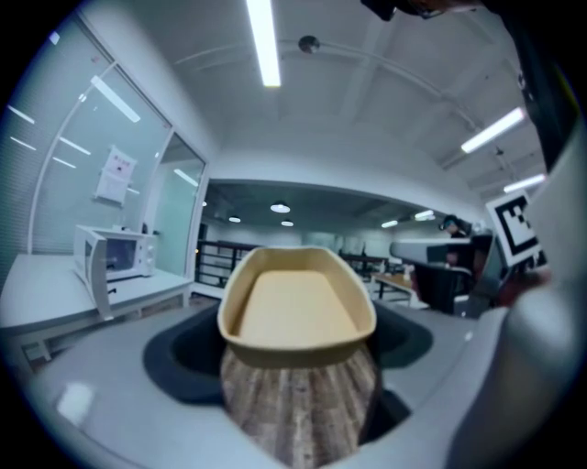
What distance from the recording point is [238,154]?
226.0cm

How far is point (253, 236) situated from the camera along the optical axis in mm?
6159

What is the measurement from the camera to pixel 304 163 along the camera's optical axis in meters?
2.239

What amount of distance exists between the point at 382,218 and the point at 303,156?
236.75 inches

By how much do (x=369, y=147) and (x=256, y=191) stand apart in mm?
4627

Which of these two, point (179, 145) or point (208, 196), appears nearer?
point (179, 145)

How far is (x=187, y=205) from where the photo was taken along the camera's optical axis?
74.04 inches

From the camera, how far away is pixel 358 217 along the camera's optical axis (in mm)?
6382

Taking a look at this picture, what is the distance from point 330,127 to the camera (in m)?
2.343

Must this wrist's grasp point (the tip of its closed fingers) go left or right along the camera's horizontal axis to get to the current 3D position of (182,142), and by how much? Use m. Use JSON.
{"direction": "left", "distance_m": 1.603}

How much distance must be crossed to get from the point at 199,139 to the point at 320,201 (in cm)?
517.5

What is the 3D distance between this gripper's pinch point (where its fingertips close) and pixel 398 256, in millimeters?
135

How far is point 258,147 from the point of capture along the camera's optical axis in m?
2.279

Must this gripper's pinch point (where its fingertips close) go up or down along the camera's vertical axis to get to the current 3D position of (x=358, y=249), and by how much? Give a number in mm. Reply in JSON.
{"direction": "down", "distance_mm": 639}

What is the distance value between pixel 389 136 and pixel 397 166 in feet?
2.569

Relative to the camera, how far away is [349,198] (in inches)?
218.83

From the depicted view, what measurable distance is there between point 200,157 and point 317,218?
520.8cm

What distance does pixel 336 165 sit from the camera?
2.250 m

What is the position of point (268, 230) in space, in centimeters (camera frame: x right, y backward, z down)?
(-121.4, -620.4, -21.6)

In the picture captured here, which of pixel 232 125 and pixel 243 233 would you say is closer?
pixel 232 125

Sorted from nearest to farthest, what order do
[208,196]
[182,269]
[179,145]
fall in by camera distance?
[179,145] → [182,269] → [208,196]

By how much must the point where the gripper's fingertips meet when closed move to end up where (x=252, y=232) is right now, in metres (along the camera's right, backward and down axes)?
(-1.945, -6.062, -0.187)

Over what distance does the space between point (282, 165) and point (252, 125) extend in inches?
48.28

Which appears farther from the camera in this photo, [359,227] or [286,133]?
[359,227]

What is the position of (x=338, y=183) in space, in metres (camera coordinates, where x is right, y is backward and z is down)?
(0.743, -2.205, -0.875)

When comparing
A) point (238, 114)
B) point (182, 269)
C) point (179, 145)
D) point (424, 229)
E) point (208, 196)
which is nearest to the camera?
point (179, 145)

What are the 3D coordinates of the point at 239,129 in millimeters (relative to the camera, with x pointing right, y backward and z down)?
(-1132, -2324, -2175)
